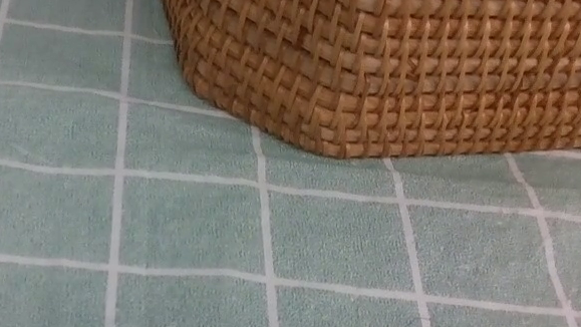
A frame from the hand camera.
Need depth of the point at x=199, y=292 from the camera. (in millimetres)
The camera is 259 millimetres from the point at x=199, y=292.
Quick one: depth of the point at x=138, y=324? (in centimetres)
Around 24.5 centimetres.
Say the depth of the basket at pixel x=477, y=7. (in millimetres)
Approximately 294 millimetres.
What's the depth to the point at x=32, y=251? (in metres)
That's 0.255 metres.
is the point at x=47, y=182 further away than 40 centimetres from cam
Nope.
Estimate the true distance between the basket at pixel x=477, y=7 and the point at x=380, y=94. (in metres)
Straight line: 0.039 metres.
